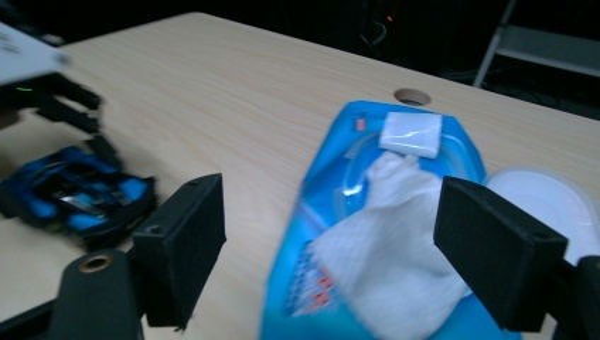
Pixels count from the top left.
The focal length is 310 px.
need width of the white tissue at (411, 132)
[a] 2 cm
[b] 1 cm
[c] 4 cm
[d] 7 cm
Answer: [c]
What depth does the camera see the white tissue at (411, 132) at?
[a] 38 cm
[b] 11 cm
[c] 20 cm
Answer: [c]
